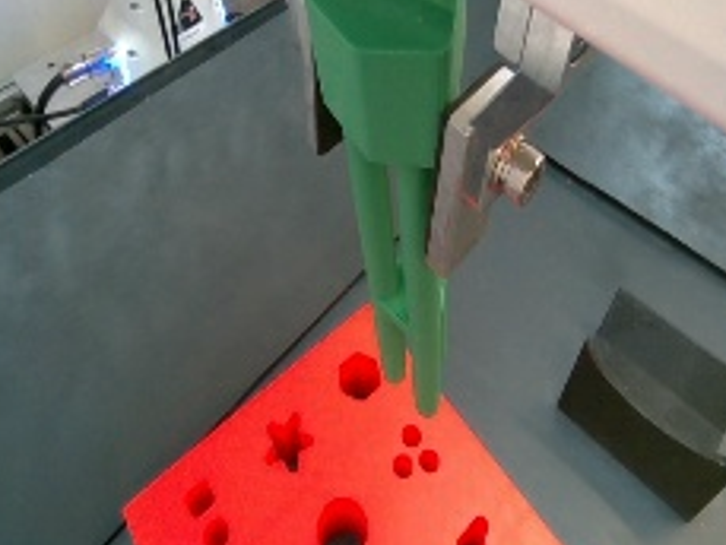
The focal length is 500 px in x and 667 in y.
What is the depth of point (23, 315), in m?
0.360
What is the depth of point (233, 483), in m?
0.364
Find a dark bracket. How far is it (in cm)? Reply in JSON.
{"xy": [635, 362], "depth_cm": 46.3}
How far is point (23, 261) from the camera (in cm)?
36.1
